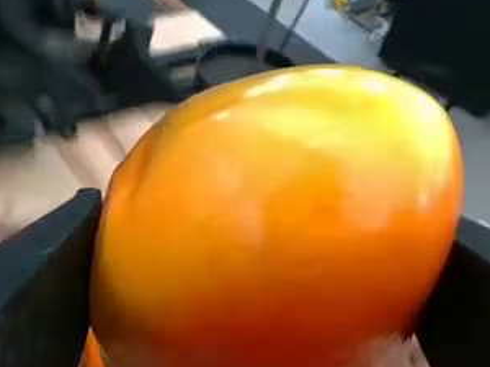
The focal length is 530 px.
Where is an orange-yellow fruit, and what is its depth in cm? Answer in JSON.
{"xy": [280, 222], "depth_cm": 7.3}
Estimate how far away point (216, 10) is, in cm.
278.9
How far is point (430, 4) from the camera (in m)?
2.384
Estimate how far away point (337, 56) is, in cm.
262.5
